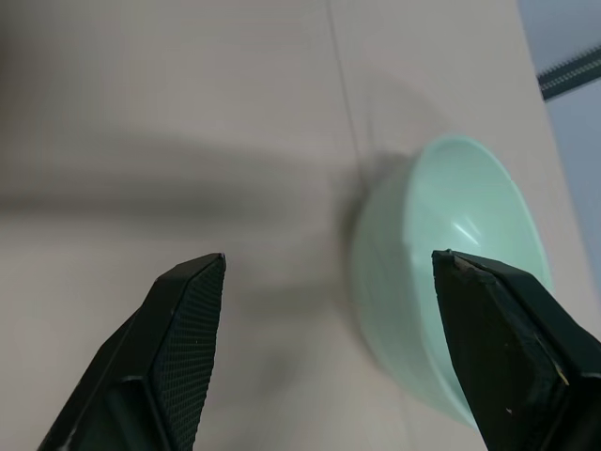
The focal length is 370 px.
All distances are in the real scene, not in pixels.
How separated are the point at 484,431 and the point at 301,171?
0.489 feet

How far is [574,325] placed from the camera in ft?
0.201

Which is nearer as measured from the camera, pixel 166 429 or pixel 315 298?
pixel 166 429

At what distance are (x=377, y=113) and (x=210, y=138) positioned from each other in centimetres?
14.0

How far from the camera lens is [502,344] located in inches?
2.59

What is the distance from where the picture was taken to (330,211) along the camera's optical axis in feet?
0.684

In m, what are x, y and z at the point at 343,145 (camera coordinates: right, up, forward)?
(0.029, 0.050, 0.230)

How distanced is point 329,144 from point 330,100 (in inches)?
1.23

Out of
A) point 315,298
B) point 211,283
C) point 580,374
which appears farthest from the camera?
point 315,298

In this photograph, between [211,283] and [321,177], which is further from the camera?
[321,177]

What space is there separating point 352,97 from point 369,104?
0.017 m

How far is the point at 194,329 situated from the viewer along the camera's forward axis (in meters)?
0.077

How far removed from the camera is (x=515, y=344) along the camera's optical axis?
0.063m

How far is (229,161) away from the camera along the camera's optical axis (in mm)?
170

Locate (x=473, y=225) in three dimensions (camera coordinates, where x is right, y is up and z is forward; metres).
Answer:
(0.120, 0.000, 0.248)

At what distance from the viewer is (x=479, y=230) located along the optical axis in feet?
0.814

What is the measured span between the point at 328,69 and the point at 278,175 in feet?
0.306

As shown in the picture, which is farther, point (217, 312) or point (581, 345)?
point (217, 312)

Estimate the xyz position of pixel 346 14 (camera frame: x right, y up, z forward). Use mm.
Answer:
(36, 150, 262)

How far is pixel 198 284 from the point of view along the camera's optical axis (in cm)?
7.9

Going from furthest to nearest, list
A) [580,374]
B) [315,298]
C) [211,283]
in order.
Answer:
1. [315,298]
2. [211,283]
3. [580,374]

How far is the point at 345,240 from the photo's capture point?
0.694ft

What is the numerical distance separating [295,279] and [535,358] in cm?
12.4
